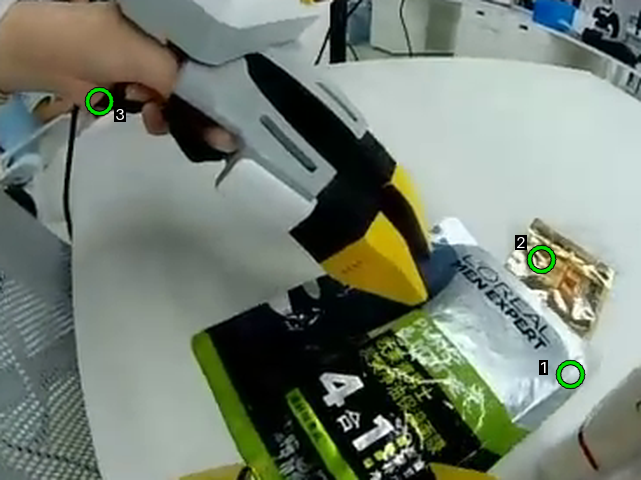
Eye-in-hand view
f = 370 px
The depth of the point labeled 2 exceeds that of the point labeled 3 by 4.6 cm.
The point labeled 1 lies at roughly 12.8 cm from the camera.
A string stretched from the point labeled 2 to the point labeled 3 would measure 24.5 cm.
